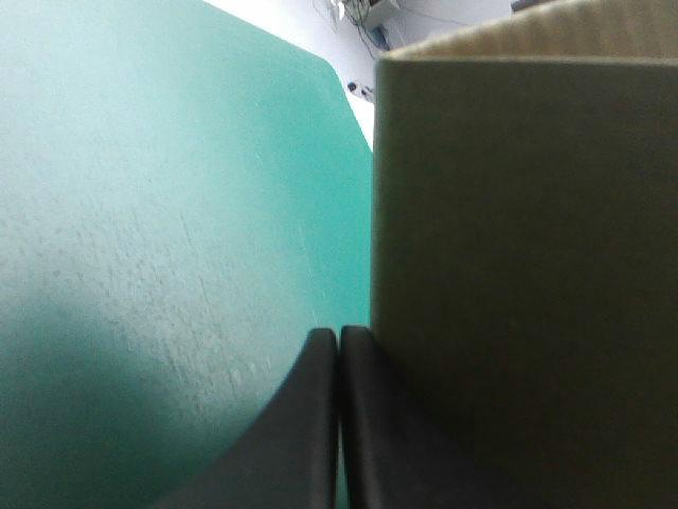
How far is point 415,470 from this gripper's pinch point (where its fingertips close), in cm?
5.5

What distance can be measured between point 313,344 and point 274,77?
25.06 inches

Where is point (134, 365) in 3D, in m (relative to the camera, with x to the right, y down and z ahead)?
(-0.130, 0.089, 0.341)

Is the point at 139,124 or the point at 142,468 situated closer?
the point at 142,468

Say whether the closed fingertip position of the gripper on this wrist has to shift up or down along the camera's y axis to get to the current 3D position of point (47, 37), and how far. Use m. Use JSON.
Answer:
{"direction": "up", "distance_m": 0.171}

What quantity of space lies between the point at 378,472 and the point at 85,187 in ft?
1.16

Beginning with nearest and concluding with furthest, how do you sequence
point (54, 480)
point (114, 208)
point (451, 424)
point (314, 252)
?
point (451, 424) < point (54, 480) < point (114, 208) < point (314, 252)

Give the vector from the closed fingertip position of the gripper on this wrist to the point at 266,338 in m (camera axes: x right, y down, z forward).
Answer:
(-0.062, 0.066, 0.343)

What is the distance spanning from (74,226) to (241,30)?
1.346ft

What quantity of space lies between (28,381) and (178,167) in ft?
0.73

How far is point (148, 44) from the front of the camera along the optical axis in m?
0.49

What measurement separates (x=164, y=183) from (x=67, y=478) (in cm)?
22.8

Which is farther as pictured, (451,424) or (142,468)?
(142,468)

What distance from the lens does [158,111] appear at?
0.46 metres

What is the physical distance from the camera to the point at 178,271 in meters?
0.41

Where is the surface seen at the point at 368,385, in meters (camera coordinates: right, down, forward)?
(0.006, 0.027, 0.089)

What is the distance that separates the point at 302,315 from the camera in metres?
0.53

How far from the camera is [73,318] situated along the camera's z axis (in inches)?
12.54

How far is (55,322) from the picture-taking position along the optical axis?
1.010ft

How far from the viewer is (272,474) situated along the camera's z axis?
65 mm

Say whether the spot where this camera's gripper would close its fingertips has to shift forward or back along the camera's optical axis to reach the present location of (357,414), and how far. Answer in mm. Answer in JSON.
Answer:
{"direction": "back", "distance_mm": 38}

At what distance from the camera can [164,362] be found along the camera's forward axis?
1.187 ft

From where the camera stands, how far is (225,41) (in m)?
0.62

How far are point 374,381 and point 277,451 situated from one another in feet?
0.08

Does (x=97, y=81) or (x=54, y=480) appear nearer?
(x=54, y=480)

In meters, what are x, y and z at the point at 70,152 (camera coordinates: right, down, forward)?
(-0.183, -0.053, 0.366)

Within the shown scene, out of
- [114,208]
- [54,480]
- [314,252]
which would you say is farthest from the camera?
[314,252]
